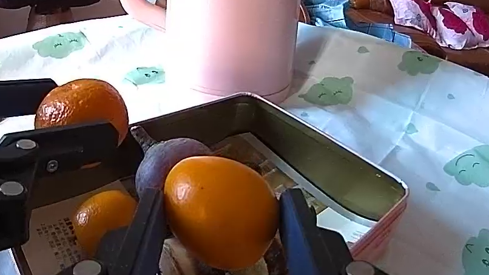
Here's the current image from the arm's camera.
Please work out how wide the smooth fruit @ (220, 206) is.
1.5 in

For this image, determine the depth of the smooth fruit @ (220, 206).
4.3 in

